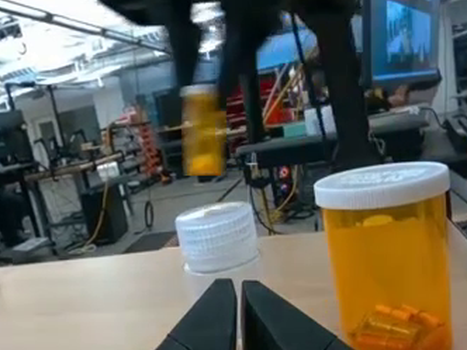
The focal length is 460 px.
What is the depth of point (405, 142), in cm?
104.8
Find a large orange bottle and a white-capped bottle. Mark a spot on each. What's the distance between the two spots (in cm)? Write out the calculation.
Large orange bottle: pixel (390, 266), depth: about 15.9 cm
White-capped bottle: pixel (215, 236), depth: about 18.1 cm
Offset across the image: about 6.1 cm
Depth offset = 18.1 - 15.9 = 2.2 cm
Total distance = sqrt(offset across the image^2 + depth offset^2) = sqrt(6.1^2 + 2.2^2) = 6.5 cm
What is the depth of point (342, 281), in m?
0.175
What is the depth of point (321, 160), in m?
1.140
